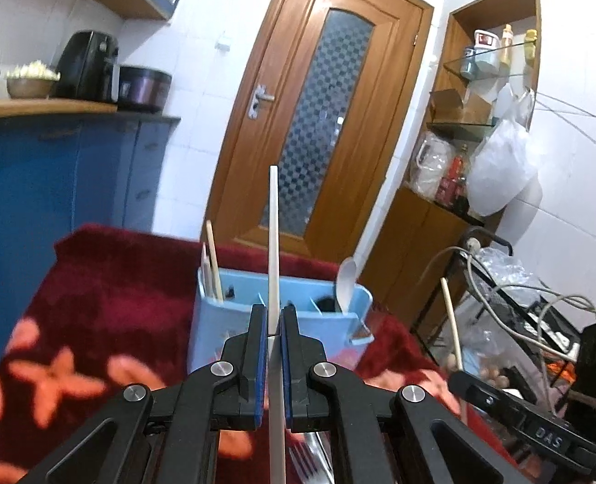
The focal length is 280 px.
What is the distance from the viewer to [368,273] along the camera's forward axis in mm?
1444

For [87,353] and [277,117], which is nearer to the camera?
[87,353]

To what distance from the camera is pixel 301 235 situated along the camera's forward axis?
1.582m

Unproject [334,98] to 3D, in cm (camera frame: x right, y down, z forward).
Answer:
(19.9, -73.5, 131.2)

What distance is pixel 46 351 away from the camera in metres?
0.186

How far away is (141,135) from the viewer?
3.137 ft

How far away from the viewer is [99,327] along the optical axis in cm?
24.8

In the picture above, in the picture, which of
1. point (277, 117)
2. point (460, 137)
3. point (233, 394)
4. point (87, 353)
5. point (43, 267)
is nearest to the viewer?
point (233, 394)

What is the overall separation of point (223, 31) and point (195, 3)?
25.7cm

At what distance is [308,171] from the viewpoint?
1.449 meters

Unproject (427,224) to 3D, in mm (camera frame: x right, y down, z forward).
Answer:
(525, -69, 1058)

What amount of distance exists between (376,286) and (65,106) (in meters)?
1.386

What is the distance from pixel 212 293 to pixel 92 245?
11.61 inches

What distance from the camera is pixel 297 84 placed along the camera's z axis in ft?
4.148

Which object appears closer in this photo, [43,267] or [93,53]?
[43,267]

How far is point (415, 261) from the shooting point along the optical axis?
42.26 inches

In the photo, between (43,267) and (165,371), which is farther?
(43,267)

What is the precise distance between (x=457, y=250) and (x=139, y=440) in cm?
64.3

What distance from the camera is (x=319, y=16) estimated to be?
1.121 metres

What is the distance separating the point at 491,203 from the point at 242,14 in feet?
4.593

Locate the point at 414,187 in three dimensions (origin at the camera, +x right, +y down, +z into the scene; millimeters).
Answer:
(553, -256, 1237)

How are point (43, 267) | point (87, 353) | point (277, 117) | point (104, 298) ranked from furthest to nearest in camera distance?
point (277, 117) → point (43, 267) → point (104, 298) → point (87, 353)

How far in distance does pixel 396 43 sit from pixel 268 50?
0.697m
